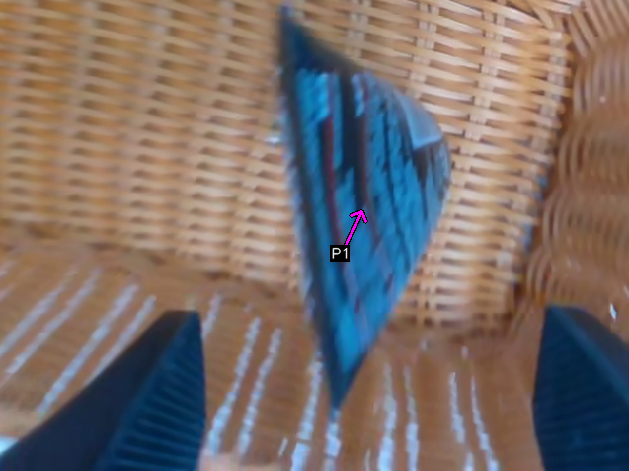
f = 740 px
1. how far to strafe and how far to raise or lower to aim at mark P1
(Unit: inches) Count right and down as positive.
(-0.1, -0.2)
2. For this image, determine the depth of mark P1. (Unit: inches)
6.4
